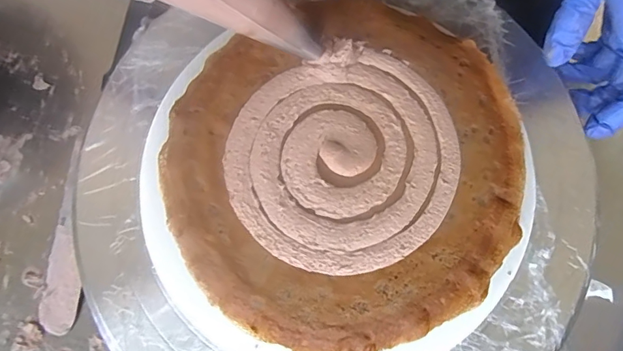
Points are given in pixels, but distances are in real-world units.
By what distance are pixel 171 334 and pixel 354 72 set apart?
0.166 metres

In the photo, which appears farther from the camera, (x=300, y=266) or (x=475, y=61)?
(x=475, y=61)

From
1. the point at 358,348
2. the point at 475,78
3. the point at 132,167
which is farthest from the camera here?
the point at 132,167

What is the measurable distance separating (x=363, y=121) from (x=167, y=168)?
10.0 centimetres

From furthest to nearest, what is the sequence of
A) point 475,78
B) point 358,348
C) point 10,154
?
point 10,154
point 475,78
point 358,348

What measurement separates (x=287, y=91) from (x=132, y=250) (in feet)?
0.398

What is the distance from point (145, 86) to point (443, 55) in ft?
0.568

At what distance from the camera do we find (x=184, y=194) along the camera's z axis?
230mm

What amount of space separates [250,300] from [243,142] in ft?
0.248

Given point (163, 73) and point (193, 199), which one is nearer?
point (193, 199)

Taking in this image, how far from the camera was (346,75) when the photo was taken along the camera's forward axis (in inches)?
9.30

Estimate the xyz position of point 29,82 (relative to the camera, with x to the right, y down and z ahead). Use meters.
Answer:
(-0.253, -0.084, 0.434)

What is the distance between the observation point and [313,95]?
9.24 inches

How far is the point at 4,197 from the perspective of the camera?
410 millimetres

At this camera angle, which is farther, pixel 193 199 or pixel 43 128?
pixel 43 128

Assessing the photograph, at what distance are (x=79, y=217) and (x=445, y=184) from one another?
19.8cm

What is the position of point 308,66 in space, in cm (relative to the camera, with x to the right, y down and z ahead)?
(-0.1, -5.6, 23.7)

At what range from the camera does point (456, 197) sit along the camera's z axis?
0.221 metres

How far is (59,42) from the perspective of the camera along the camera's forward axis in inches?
17.50

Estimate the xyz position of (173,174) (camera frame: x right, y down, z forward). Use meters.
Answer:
(-0.068, -0.001, 0.234)

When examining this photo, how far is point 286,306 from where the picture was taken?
216 millimetres

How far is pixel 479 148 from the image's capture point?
0.227m

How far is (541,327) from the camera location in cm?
23.7
